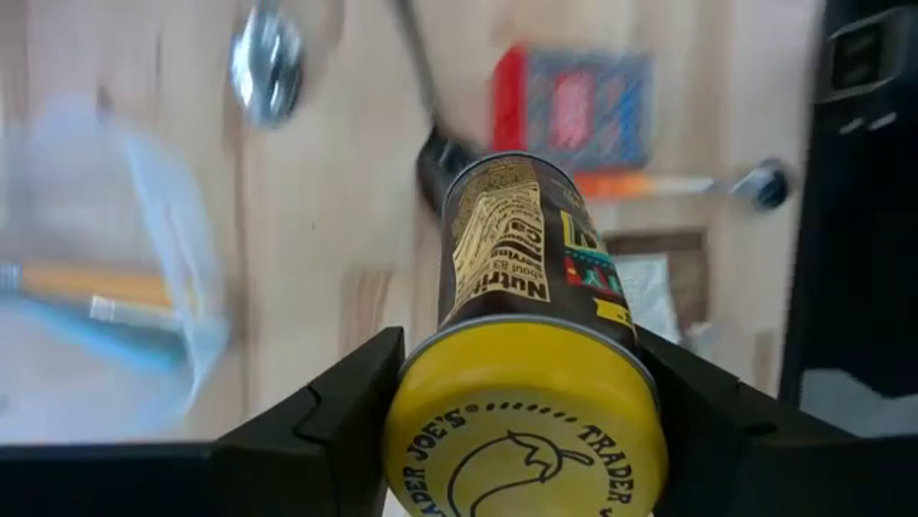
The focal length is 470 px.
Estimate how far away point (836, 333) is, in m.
0.562
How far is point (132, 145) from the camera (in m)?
0.257
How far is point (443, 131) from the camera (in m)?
0.283
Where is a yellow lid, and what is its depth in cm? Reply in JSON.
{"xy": [524, 437], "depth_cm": 7.1}
